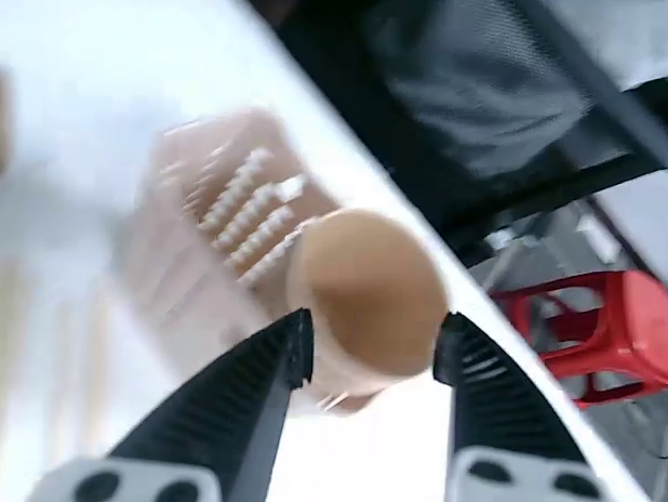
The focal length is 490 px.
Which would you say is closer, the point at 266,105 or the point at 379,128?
the point at 266,105

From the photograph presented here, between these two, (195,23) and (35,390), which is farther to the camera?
(195,23)

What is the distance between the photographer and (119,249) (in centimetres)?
34.1

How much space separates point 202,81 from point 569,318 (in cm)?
130.3

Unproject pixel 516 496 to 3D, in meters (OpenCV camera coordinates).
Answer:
(0.027, 0.036, 0.073)

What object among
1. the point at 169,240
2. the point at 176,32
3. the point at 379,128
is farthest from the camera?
the point at 379,128

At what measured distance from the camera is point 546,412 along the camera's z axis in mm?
93

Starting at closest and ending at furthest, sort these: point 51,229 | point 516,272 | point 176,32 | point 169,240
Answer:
point 169,240, point 51,229, point 176,32, point 516,272

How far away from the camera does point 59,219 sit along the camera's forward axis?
0.33 metres

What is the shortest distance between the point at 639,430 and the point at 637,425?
0.02m

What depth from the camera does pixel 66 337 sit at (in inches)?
12.04

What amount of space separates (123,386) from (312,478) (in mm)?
149

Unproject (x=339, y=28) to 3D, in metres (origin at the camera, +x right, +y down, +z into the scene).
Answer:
(0.008, -0.284, 0.626)

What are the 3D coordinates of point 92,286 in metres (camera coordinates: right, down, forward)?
(-0.159, 0.023, 0.323)

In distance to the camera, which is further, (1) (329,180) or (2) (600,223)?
(2) (600,223)

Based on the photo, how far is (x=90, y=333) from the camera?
0.31 metres

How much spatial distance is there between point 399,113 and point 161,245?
466 mm

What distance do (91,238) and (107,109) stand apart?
0.352 ft

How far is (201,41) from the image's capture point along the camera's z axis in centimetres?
44.3

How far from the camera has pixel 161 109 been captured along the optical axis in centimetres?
39.8

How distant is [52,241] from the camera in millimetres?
320

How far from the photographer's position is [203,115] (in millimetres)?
418

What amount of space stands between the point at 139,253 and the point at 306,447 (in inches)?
7.28
